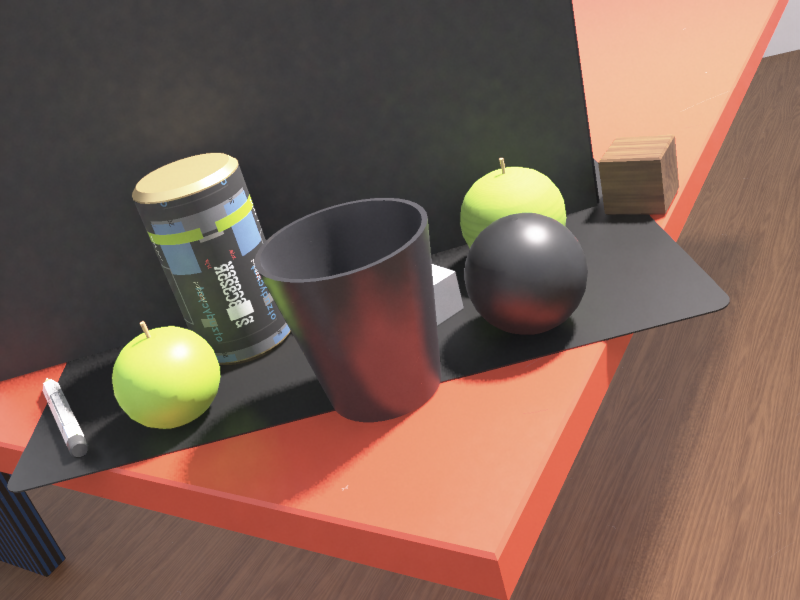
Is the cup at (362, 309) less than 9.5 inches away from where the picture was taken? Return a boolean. false
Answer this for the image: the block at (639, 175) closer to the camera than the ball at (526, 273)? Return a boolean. false
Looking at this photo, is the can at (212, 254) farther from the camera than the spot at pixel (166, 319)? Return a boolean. false
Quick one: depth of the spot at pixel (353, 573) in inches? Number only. 58.4
